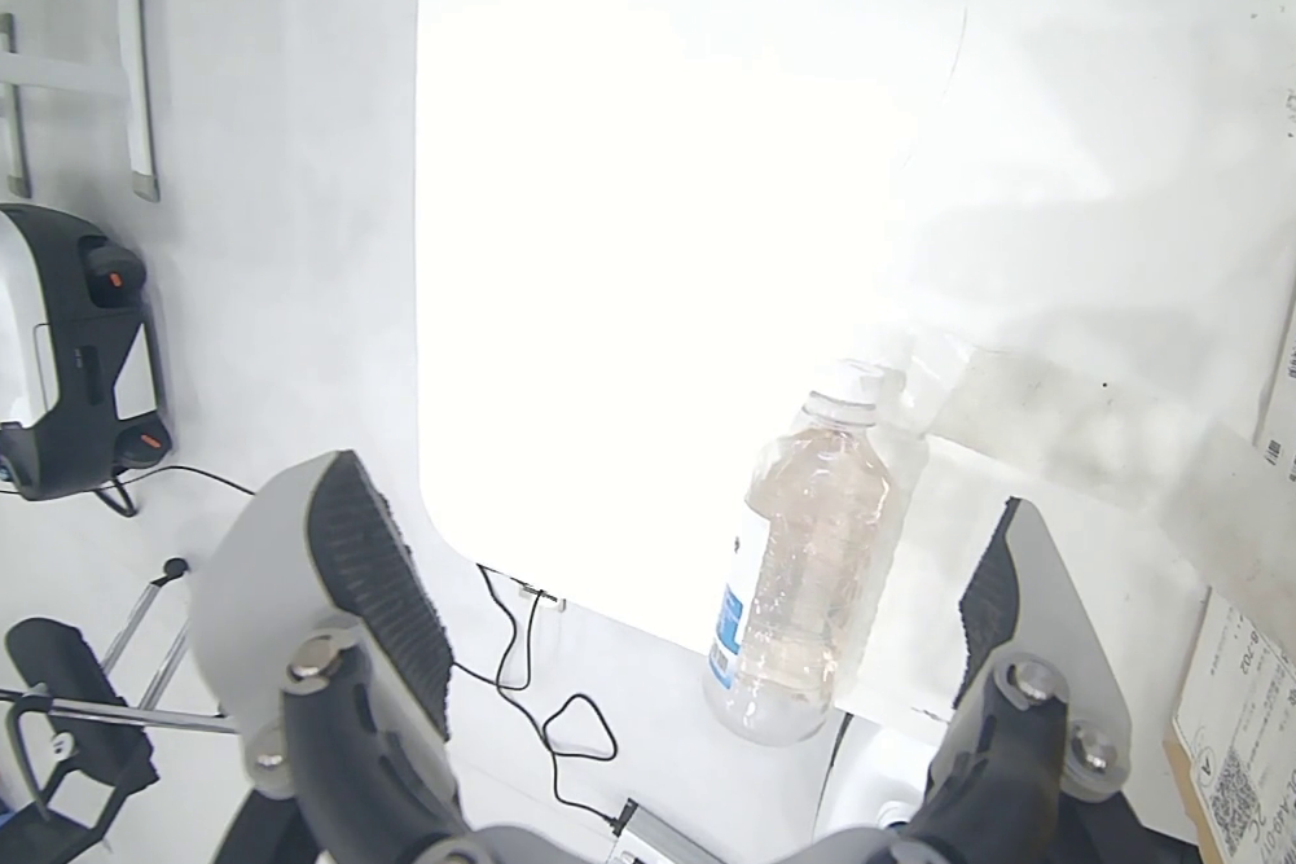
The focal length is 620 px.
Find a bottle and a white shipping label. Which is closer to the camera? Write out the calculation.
Bottle: at (805, 542), depth ~ 27.1 cm
White shipping label: at (1295, 818), depth ~ 15.0 cm
Compare the depths: 15.0 < 27.1
Closer to the camera: white shipping label
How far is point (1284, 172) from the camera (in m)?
0.205
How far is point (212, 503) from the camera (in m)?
1.575
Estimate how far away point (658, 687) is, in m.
1.171
